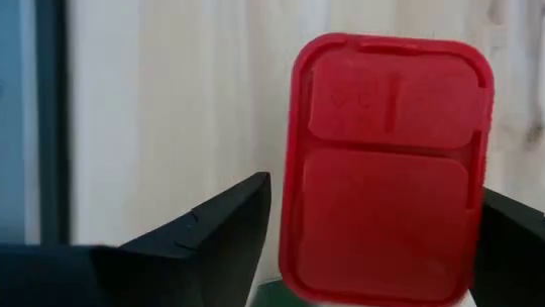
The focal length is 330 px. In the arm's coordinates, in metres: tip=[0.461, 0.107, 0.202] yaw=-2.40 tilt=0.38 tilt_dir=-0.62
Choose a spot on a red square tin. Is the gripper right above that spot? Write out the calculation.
Red square tin: at (386, 170)
Spot straight below the gripper: (347, 191)
Gap right in the picture ≈ 0.009 m
Gap up in the picture ≈ 0.010 m
Picture right, in the arm's axes = (cos(yaw), sin(yaw)) = (cos(-2.40), sin(-2.40)) = (-0.737, -0.675)
Picture up, in the arm's axes = (-sin(yaw), cos(yaw)) = (0.675, -0.737)
Move = gap right × picture right + gap up × picture up = 0.009 × (-0.737, -0.675) + 0.010 × (0.675, -0.737) = (0.000, -0.013) m
Target = tip + move = (0.461, 0.107) + (0.000, -0.013) = (0.461, 0.094) m
Length of the move = √(0.000² + (-0.013)²) = 0.013 m
Lined up (within 0.02 m)? 0.013 < 0.02, so yes
